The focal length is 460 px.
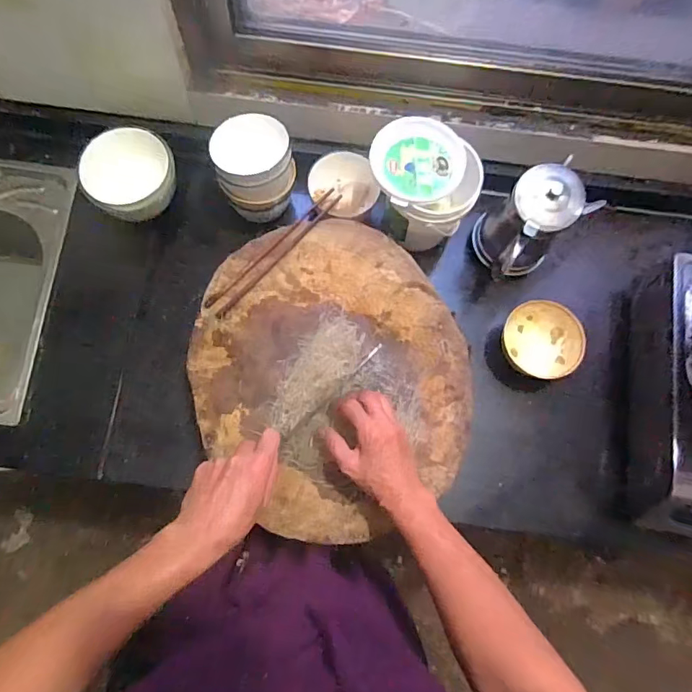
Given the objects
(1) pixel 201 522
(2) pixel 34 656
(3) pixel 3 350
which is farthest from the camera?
(3) pixel 3 350

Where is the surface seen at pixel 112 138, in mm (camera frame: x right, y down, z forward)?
(-328, -287, 645)

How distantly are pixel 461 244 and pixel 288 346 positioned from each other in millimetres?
351

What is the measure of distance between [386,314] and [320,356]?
11.3 centimetres

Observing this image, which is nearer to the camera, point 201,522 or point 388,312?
point 201,522

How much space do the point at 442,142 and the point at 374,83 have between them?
0.16 m

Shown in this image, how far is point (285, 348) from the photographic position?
60.5 centimetres

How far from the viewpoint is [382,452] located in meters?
0.50

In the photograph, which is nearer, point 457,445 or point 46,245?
point 457,445

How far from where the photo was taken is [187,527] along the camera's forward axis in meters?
0.40

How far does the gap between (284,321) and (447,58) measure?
441 millimetres

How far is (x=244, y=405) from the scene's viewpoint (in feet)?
1.90

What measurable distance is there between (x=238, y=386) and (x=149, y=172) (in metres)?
0.35

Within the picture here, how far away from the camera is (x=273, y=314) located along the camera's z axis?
61.7 cm

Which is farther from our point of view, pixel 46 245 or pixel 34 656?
pixel 46 245

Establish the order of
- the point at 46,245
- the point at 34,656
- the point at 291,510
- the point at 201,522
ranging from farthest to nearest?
the point at 46,245 > the point at 291,510 > the point at 201,522 > the point at 34,656

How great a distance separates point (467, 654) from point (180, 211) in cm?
70.3

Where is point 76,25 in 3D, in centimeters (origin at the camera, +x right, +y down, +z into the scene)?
(-37.2, -43.6, 64.0)

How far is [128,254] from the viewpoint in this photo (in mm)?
738

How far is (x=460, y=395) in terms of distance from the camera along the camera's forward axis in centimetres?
60.7

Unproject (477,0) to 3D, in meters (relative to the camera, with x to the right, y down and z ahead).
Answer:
(0.195, -0.517, 0.741)

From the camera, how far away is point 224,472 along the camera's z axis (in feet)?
1.43

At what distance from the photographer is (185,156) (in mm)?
723
